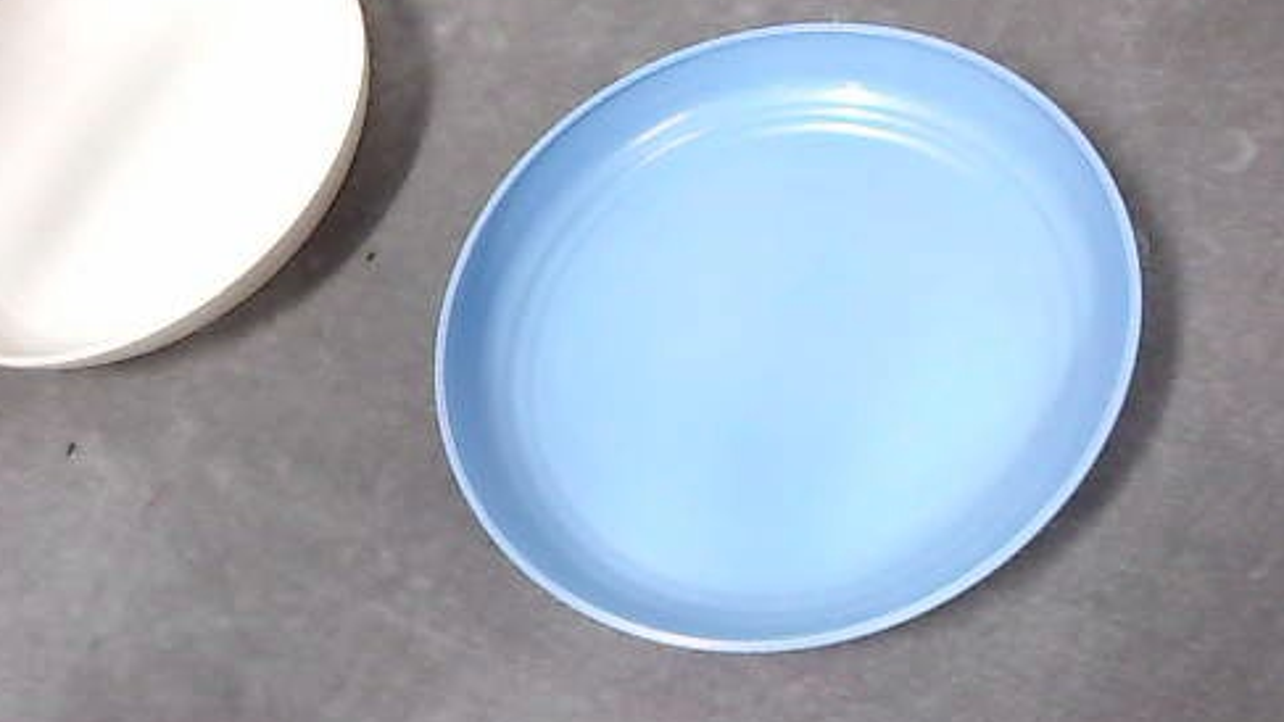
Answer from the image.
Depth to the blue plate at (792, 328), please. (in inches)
14.0 inches

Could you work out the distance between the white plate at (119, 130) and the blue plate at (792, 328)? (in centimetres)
27.8 centimetres

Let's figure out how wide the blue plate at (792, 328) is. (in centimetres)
19.7 centimetres

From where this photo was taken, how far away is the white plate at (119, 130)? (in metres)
0.451 metres

